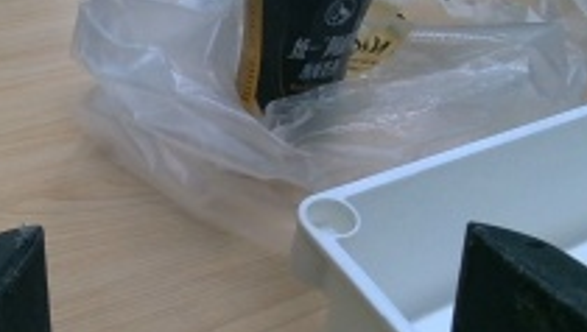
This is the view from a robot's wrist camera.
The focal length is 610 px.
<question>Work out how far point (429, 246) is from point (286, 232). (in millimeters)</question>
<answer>62 millimetres.</answer>
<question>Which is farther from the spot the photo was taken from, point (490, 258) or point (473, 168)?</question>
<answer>Point (473, 168).</answer>
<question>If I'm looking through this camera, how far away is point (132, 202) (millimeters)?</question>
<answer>290 millimetres.</answer>
